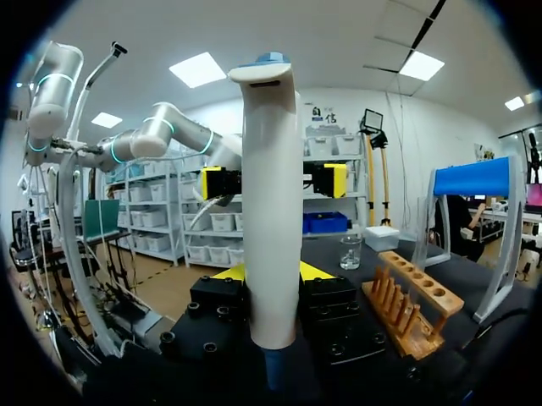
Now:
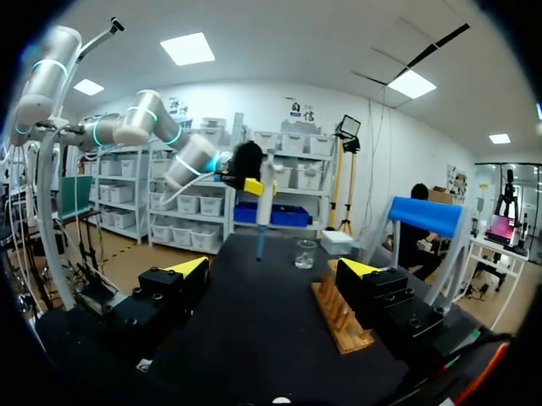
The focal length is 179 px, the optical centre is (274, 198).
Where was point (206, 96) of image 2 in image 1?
[225, 114]
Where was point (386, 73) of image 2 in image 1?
[395, 59]
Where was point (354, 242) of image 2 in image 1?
[400, 234]
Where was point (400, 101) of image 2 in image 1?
[415, 86]
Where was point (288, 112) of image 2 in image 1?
[310, 118]
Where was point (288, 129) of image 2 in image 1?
[313, 134]
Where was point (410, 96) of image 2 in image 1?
[422, 78]
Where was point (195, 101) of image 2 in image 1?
[215, 121]
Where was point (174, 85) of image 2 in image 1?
[192, 108]
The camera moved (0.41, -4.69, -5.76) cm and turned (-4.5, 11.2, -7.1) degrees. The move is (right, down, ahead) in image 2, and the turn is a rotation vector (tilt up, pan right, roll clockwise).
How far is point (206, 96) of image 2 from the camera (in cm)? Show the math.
Match in image 1: (225, 114)
Lens distortion: too large to triangulate
Depth by eye ≈ 236.7 cm
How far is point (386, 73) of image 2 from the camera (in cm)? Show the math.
Match in image 1: (395, 59)
Lens distortion: too large to triangulate
Depth by eye ≈ 157.5 cm
